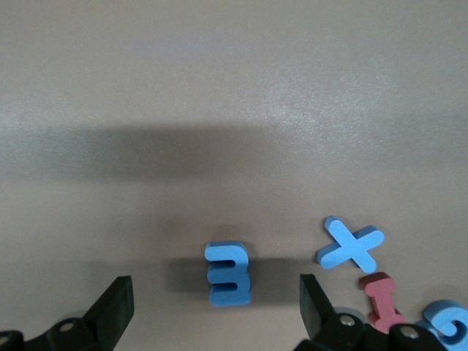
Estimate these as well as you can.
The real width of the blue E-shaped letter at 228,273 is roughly 2.3 cm.
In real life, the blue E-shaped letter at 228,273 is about 3.7 cm long.
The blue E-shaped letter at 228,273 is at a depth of 15.7 cm.
